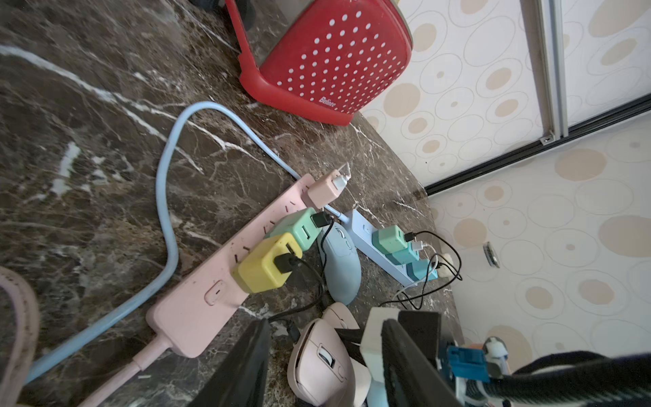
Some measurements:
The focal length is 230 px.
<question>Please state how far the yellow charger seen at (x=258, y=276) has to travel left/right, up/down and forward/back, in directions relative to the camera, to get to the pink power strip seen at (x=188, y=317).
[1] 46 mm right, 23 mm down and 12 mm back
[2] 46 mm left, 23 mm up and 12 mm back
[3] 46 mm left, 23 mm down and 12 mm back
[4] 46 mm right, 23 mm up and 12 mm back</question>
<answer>3</answer>
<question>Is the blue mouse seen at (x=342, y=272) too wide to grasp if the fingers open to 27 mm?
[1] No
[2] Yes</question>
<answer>2</answer>
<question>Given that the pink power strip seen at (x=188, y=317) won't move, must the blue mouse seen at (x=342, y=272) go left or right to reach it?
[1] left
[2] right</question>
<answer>1</answer>
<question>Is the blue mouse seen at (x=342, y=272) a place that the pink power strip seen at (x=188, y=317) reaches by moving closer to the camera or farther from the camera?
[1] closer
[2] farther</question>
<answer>2</answer>
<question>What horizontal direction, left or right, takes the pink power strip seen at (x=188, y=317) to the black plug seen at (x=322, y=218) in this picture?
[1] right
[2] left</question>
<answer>1</answer>
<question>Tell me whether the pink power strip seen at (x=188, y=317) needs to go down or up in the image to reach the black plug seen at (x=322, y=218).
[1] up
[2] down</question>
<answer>1</answer>
